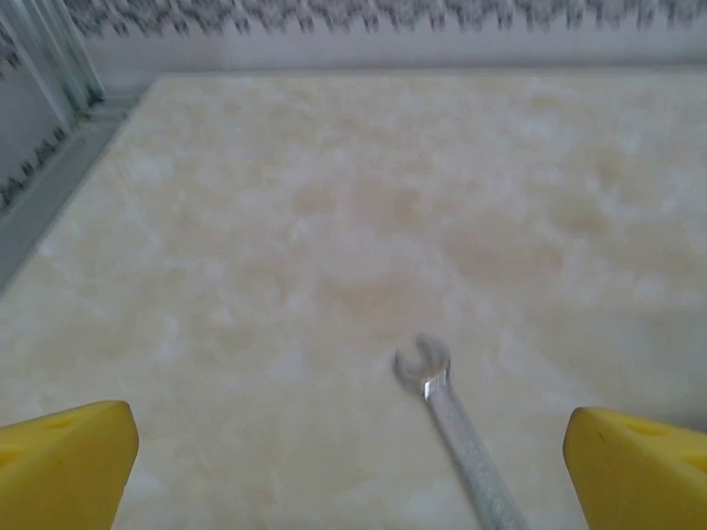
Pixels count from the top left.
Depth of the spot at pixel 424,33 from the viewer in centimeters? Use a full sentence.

Measured from the camera, the spot at pixel 424,33 is 39.7 cm away.

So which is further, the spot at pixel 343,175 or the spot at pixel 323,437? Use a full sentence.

For the spot at pixel 343,175 versus the spot at pixel 323,437, the deeper object is the spot at pixel 343,175.

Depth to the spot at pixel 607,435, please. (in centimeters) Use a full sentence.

The distance between the lens and the spot at pixel 607,435 is 8.0 cm.

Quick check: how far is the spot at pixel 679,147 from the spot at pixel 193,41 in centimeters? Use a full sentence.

The segment joining the spot at pixel 679,147 and the spot at pixel 193,41 has a length of 42.6 cm.

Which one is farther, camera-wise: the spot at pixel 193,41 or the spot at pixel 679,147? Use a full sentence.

When the spot at pixel 193,41 and the spot at pixel 679,147 are compared by camera distance, the farther is the spot at pixel 193,41.

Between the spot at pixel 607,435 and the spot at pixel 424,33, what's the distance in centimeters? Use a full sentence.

The spot at pixel 424,33 lies at a distance from the spot at pixel 607,435 of about 40.3 cm.

